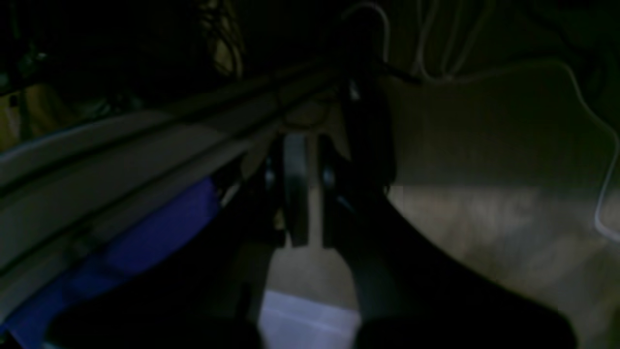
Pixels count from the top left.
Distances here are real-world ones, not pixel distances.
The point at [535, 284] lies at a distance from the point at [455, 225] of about 0.105 metres.
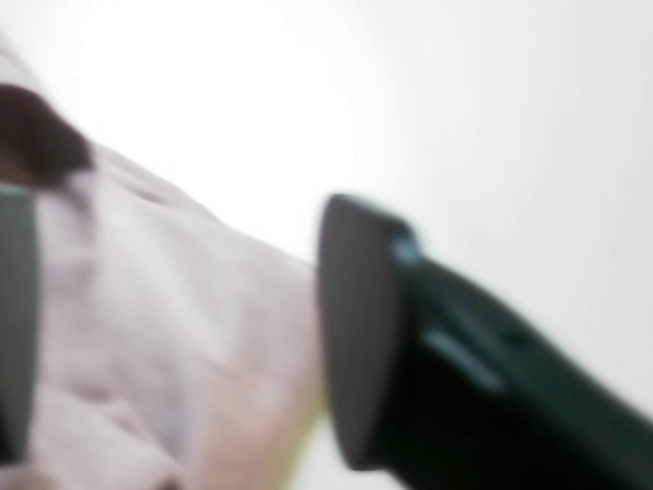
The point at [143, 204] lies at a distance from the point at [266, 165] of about 0.056 metres.
